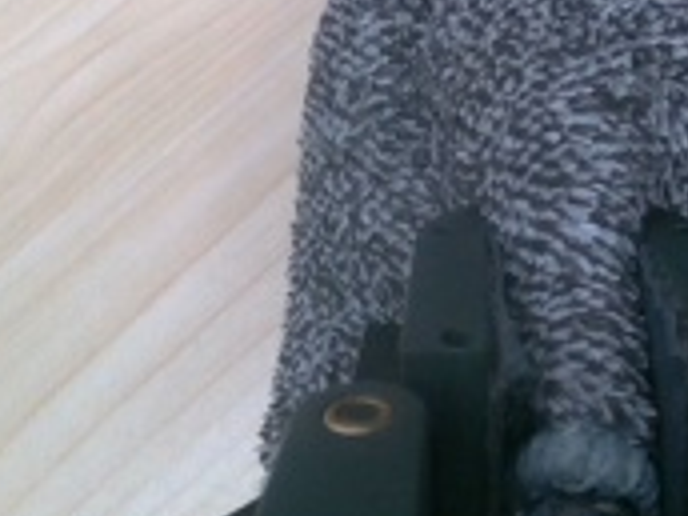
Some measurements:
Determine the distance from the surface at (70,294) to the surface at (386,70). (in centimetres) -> 9.3
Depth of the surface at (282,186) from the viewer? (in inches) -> 7.0
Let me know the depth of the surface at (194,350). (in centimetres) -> 17.3
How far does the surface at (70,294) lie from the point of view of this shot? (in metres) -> 0.184
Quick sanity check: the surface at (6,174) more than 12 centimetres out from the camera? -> Yes.
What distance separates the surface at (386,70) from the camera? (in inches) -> 4.8
